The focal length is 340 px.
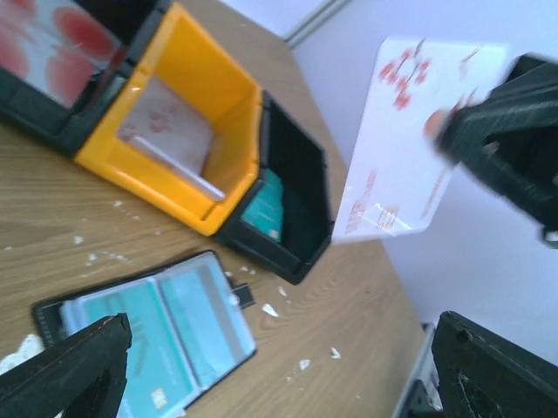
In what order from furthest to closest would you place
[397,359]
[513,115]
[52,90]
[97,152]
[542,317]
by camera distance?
[542,317], [397,359], [52,90], [97,152], [513,115]

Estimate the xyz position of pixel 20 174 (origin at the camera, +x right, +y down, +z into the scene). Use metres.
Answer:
(-0.171, -0.025, 0.224)

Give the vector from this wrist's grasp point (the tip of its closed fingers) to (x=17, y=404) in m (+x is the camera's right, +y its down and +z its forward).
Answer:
(-0.044, -0.002, -0.038)

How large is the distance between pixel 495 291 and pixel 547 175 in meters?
0.600

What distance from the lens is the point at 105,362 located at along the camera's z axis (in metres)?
0.082

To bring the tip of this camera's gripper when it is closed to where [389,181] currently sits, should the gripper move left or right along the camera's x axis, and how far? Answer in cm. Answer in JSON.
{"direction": "right", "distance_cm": 4.9}

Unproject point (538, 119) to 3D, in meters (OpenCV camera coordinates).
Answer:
(0.106, -0.038, 0.137)

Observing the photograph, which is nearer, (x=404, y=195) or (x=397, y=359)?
(x=404, y=195)

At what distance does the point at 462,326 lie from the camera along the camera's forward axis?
3.18 inches

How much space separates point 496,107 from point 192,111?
0.307 m

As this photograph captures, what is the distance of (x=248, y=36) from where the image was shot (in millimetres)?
617

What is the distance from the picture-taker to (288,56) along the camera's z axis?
742 mm

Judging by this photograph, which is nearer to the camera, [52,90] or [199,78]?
[52,90]

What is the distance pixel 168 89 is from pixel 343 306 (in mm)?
354

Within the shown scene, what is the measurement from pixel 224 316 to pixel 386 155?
20.5 centimetres

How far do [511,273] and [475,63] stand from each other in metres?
0.646

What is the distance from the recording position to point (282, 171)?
1.499 feet

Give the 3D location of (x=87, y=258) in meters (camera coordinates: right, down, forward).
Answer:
(-0.132, 0.032, 0.236)

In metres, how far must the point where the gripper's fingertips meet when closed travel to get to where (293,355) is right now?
0.286

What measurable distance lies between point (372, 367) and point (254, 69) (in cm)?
50.1

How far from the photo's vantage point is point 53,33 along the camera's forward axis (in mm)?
276

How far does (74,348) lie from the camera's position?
0.236ft

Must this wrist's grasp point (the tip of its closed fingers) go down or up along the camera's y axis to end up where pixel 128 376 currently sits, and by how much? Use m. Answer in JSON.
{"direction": "down", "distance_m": 0.069}

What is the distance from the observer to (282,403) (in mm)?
318

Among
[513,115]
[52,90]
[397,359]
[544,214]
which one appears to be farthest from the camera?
[397,359]

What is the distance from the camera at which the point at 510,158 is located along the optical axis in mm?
170

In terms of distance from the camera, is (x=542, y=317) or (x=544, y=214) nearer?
(x=544, y=214)
